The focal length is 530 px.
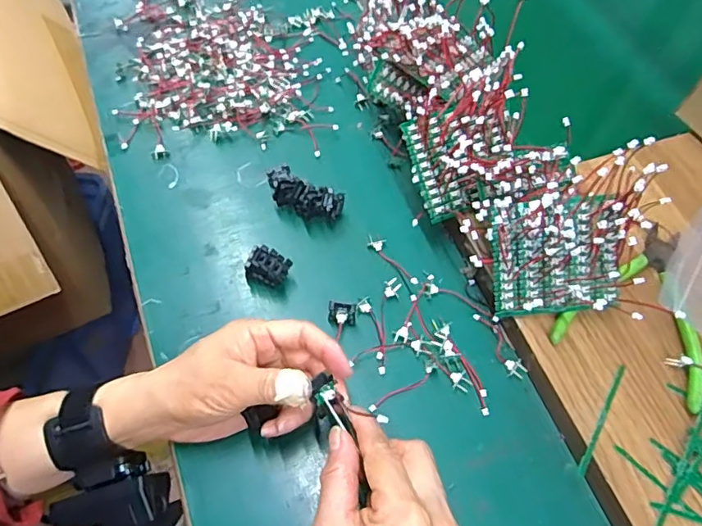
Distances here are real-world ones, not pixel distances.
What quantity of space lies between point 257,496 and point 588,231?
286 mm

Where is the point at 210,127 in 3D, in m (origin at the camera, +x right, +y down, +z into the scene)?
(-0.133, -0.128, 0.497)

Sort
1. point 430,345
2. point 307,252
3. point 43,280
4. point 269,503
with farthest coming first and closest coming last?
point 43,280 > point 307,252 > point 430,345 > point 269,503

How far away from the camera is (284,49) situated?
0.56 metres

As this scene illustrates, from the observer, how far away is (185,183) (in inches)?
18.47

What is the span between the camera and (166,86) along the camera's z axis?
518 mm

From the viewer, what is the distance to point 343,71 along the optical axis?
1.767ft

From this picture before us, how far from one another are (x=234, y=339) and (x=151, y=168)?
0.744 feet

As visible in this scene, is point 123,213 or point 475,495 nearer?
point 475,495

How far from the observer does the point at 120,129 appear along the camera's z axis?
1.630ft

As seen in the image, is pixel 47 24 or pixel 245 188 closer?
pixel 245 188

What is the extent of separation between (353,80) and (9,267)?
0.38 metres

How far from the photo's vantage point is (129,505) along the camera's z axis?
33.1cm

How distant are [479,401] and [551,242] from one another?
124 mm

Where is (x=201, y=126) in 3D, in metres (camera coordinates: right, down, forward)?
(-0.141, -0.129, 0.497)

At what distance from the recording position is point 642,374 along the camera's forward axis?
1.220 feet

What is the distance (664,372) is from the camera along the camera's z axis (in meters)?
0.37

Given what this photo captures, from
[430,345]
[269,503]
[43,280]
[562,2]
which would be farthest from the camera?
[562,2]

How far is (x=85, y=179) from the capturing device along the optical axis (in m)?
0.96

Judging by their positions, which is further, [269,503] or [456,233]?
[456,233]

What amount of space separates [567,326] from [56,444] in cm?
35.0

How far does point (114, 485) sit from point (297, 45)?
1.468 feet

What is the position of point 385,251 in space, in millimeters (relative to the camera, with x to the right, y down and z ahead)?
(29, -9, 444)
